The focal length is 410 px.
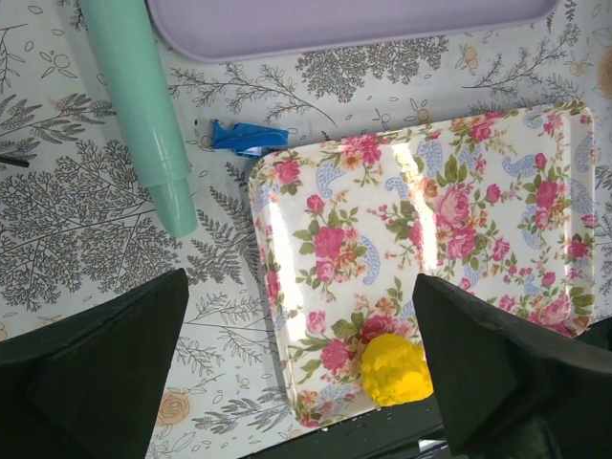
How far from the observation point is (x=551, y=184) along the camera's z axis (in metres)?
0.356

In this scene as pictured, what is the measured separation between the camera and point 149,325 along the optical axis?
11.6 cm

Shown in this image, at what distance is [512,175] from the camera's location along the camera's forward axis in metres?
0.343

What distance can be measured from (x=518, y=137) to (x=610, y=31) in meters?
0.128

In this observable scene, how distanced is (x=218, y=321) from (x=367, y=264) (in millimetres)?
120

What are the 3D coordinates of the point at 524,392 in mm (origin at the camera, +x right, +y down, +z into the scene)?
(41, 31, 76)

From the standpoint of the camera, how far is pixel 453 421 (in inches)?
4.41

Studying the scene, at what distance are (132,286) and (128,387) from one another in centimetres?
18.6

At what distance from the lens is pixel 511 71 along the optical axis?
1.083ft

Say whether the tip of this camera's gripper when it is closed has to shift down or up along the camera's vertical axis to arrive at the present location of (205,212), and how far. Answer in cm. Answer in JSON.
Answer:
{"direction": "up", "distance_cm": 3.2}

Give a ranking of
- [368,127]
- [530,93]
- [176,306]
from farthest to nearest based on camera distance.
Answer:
[530,93] > [368,127] > [176,306]

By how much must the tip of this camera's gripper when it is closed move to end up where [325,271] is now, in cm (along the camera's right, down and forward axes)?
(1.7, 1.1, 16.0)

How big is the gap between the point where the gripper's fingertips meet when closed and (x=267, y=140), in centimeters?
13.4

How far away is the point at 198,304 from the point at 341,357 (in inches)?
4.76

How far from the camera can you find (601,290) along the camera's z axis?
402 mm

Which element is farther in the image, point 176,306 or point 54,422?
point 176,306

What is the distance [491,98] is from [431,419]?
0.281 m

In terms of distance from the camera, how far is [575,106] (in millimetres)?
336

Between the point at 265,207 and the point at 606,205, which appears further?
the point at 606,205

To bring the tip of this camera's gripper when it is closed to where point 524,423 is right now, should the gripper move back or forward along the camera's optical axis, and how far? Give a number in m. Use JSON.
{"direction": "back", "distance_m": 0.073}

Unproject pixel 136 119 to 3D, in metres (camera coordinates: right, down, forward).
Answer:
(-0.096, -0.063, 0.233)

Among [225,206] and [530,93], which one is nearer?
[225,206]

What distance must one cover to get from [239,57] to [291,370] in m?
0.224

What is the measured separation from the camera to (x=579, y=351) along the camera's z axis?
0.259 feet

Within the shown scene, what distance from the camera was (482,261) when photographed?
13.71 inches

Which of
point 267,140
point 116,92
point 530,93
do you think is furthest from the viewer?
point 530,93

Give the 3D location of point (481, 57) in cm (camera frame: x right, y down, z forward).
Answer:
(13.7, -13.4, 32.0)
